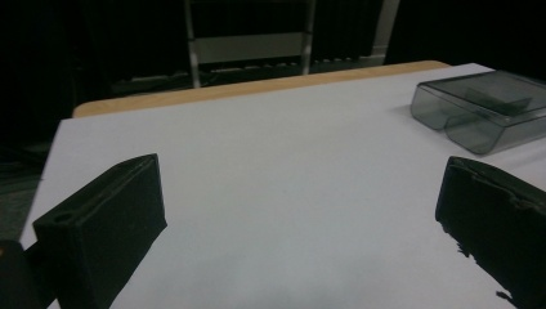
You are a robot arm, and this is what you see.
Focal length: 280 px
<question>How far is the spot at pixel (48, 85) beyond the spot at pixel (79, 152) as seen from the camera? [mm] Digits only.</question>
<answer>854</answer>
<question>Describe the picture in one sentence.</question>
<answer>Two dark gripper fingers are open over a white-topped table with a wooden edge, with a clear grey plastic container at the right and a dark background behind.</answer>
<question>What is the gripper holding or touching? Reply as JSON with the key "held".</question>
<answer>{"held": null}</answer>
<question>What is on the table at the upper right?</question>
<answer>It is a see-through grey plastic container.</answer>
